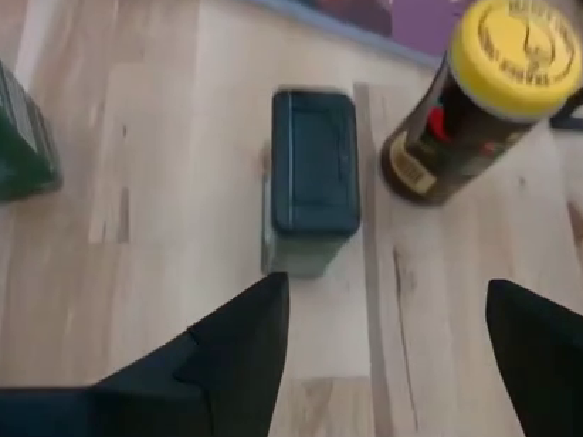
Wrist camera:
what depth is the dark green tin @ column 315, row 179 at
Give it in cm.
The dark green tin @ column 315, row 179 sits about 16.2 cm away.
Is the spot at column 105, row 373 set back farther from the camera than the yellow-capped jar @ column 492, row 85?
Yep.
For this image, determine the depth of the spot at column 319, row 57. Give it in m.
About 0.277 m.
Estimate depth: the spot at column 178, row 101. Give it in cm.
Roughly 25.8 cm.
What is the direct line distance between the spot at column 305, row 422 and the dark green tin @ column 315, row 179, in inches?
About 4.8 in apart.
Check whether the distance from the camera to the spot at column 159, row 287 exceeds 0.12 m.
Yep.
